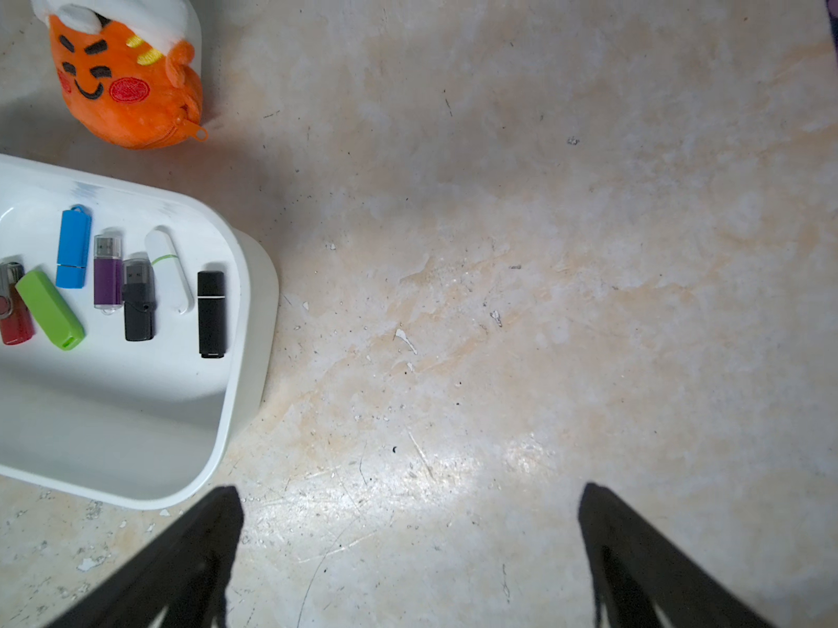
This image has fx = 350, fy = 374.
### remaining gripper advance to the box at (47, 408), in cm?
Around 13.0 cm

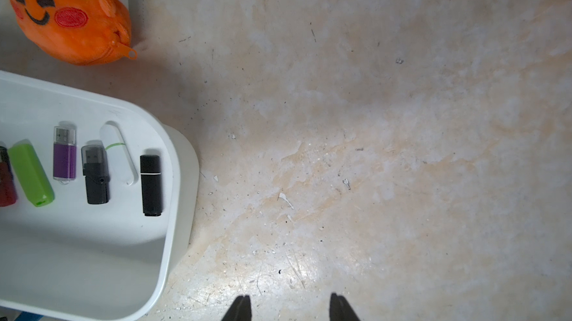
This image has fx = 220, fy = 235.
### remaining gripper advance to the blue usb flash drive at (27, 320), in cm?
Around 8.0 cm

